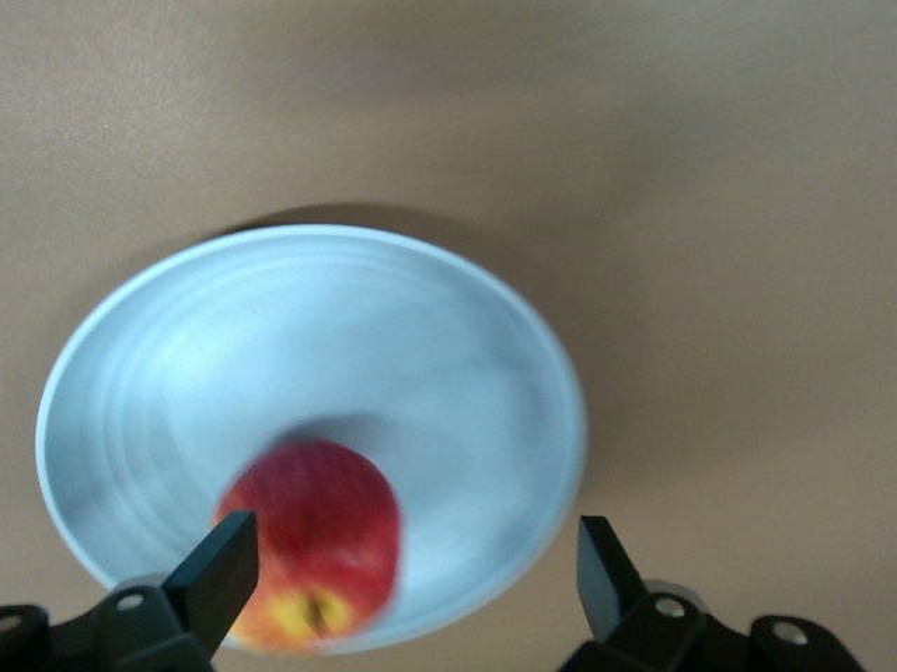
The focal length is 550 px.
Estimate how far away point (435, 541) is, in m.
0.26
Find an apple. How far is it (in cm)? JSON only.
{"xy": [310, 542], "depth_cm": 17.4}
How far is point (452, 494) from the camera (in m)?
0.25
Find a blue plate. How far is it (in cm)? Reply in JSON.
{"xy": [168, 364], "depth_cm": 19.6}
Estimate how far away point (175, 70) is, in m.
0.17
